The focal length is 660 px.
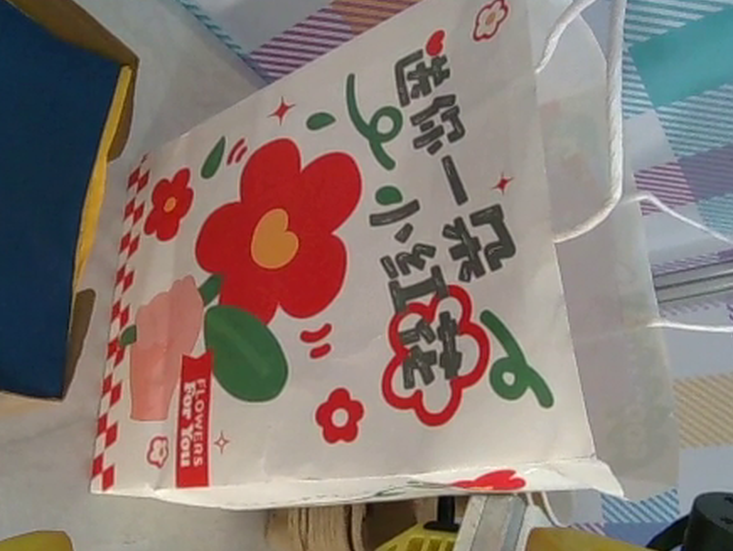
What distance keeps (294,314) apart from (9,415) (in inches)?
6.35

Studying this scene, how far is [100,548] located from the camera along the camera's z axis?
338 mm

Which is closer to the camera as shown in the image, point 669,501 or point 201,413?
point 201,413

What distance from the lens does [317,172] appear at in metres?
0.301

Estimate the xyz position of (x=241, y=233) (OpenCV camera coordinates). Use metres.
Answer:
(-0.061, -0.020, 0.320)

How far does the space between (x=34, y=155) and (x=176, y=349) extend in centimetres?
12.2

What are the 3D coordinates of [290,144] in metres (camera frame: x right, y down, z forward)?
(-0.037, -0.062, 0.318)

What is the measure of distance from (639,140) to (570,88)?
45.1 centimetres

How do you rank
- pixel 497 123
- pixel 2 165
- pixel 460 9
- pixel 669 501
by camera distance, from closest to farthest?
pixel 497 123 < pixel 460 9 < pixel 2 165 < pixel 669 501

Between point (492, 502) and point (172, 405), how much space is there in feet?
0.516

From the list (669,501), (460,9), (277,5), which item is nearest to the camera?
(460,9)

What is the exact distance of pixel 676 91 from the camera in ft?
2.043

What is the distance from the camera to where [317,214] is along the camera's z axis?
0.292m

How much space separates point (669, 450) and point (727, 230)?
62.6cm

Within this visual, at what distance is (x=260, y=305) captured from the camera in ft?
0.968

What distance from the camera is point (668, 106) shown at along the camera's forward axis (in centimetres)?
64.0

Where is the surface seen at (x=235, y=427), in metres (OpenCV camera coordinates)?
(-0.057, 0.066, 0.281)

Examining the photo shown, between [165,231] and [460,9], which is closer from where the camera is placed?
[460,9]

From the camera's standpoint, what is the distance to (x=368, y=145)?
0.286 m

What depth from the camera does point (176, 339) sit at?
0.326 meters

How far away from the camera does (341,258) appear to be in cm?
27.6

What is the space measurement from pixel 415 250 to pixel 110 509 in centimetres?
23.3
